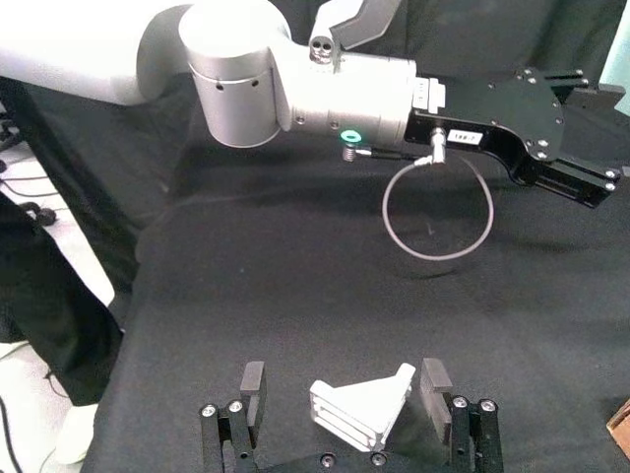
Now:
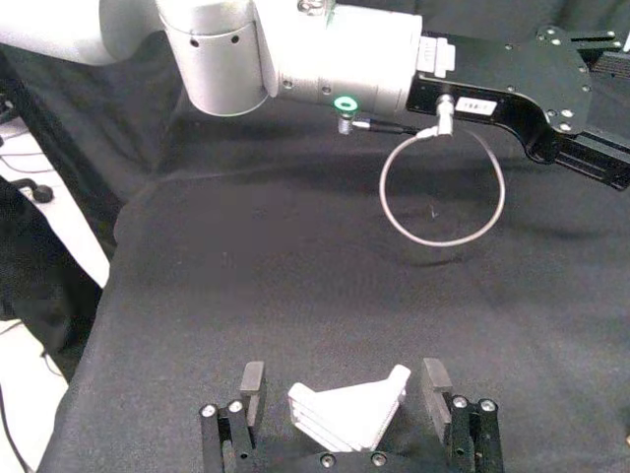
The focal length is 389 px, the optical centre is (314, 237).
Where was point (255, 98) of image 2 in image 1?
[269, 131]
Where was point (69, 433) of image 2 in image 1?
[113, 431]
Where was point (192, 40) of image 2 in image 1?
[218, 85]
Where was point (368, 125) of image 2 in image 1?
[370, 153]
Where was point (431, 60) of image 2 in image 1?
[425, 99]
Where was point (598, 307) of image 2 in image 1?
[580, 312]
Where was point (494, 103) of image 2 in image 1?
[480, 135]
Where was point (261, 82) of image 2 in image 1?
[275, 118]
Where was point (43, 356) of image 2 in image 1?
[48, 377]
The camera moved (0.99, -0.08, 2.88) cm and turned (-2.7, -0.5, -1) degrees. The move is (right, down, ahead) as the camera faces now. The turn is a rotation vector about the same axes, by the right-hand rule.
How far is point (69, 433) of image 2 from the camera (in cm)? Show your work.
Match in image 1: (113, 431)
Lens distortion: small
Without the rotation = (113, 431) rotated by (2.7, 0.5, 1) degrees = (118, 404)
Shift in x = 118 - 69 = 49 px
Pixels from centre = 118 - 314 = -196 px
Depth = (focal length · move right - pixels from centre · move ahead) / shift = (389 · 0.99 - (-196) · 2.88) / 49 = (385.11 - (-564.48)) / 49 = 949.59 / 49 = 19.4 cm
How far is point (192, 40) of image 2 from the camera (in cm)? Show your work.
Match in image 1: (218, 85)
Lens distortion: small
Without the rotation = (218, 85) rotated by (2.7, 0.5, 1) degrees = (223, 62)
Shift in x = 223 - 192 = 31 px
Pixels from centre = 223 - 314 = -91 px
Depth = (focal length · move right - pixels from centre · move ahead) / shift = (389 · 0.99 - (-91) · 2.88) / 31 = (385.11 - (-262.08)) / 31 = 647.19 / 31 = 20.9 cm
